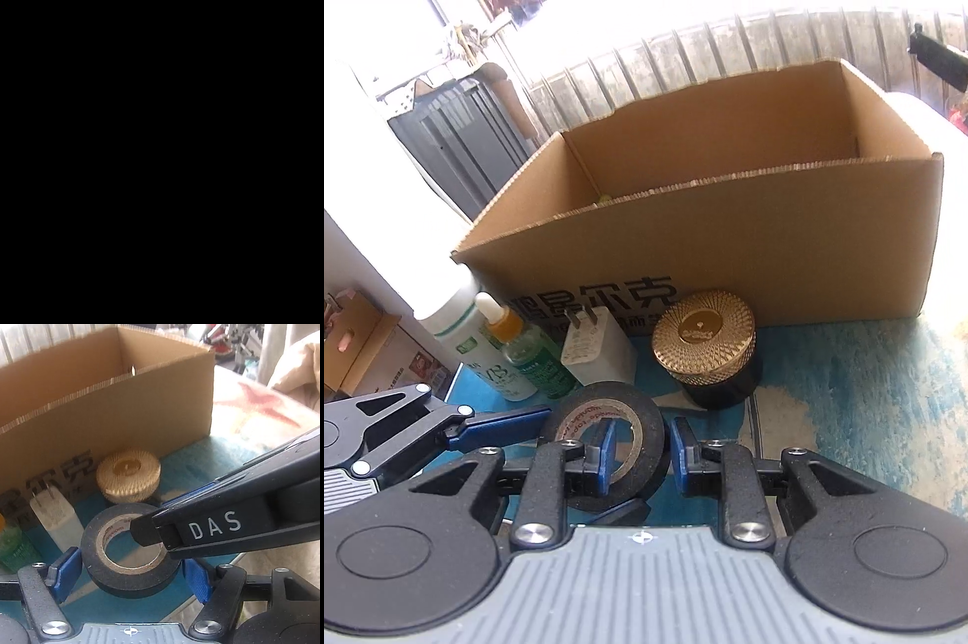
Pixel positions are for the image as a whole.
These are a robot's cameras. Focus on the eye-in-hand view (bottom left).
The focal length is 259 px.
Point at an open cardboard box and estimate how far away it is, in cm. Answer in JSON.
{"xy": [69, 428], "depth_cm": 21.1}
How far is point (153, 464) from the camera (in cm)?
22.6
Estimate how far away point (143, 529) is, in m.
0.12
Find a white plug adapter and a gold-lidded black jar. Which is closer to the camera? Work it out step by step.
White plug adapter: pixel (57, 521), depth ≈ 19.8 cm
Gold-lidded black jar: pixel (128, 477), depth ≈ 21.9 cm
Compare the depths: 19.8 < 21.9
Closer: white plug adapter
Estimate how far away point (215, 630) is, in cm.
6.1
